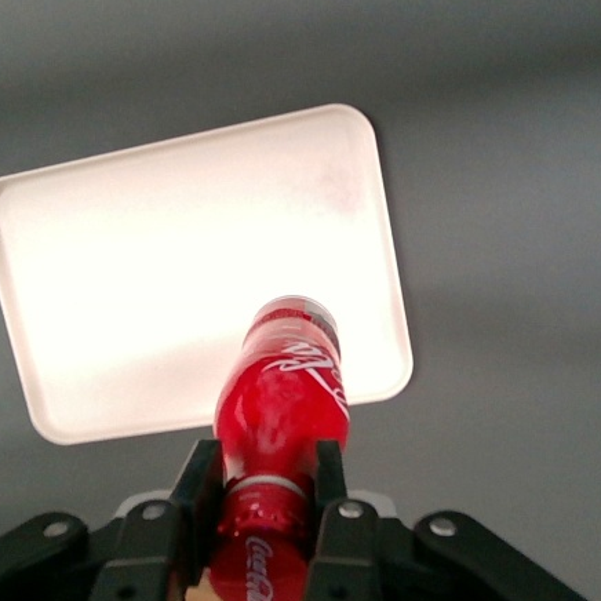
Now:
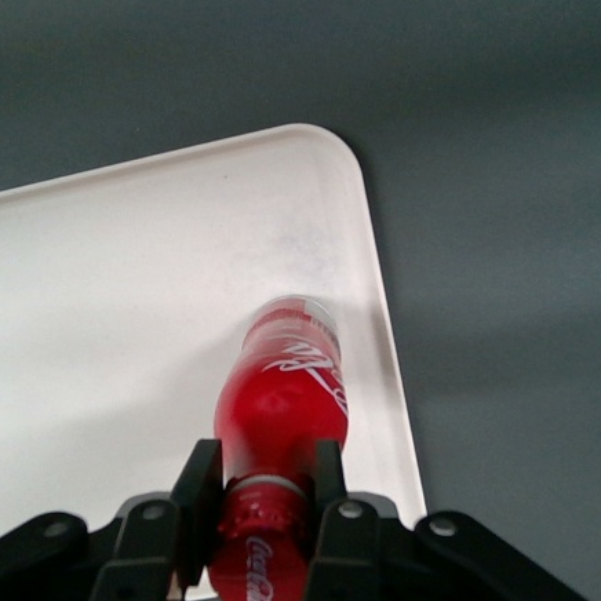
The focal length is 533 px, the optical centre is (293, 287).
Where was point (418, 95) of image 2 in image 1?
[412, 88]
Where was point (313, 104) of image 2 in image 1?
[346, 92]
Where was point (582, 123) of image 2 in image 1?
[516, 106]
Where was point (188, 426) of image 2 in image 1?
[258, 300]
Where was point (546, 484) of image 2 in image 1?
[493, 346]
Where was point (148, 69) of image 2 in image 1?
[243, 69]
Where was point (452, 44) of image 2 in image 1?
[434, 56]
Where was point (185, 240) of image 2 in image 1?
[262, 177]
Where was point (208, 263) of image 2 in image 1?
[276, 193]
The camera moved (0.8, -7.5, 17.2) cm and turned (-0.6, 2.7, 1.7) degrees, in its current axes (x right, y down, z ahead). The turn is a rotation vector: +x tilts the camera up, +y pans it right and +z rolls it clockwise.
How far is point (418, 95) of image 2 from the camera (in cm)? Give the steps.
Same point in image 1: (412, 88)
Lens distortion: small
Without the rotation = (412, 88) rotated by (0.6, -2.7, -1.7) degrees = (380, 80)
Parallax in x = 380 - 418 = -38 px
Pixels from centre = 380 - 293 = 87 px
Depth = (focal length * move right - pixels from centre * move ahead) / parallax = (533 * 0.8 - 87 * 17.2) / (-38) = (426.4 - 1496.4) / (-38) = -1070 / (-38) = 28.2 cm
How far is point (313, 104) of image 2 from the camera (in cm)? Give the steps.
Same point in image 1: (346, 92)
Lens distortion: small
Without the rotation = (346, 92) rotated by (0.6, -2.7, -1.7) degrees = (315, 85)
Parallax in y = 85 - 104 = -19 px
Pixels from centre = 85 - 287 = -202 px
Depth = (focal length * move down - pixels from centre * move ahead) / parallax = (533 * (-7.5) - (-202) * 17.2) / (-19) = (-3997.5 - (-3474.4)) / (-19) = -523.1 / (-19) = 27.5 cm
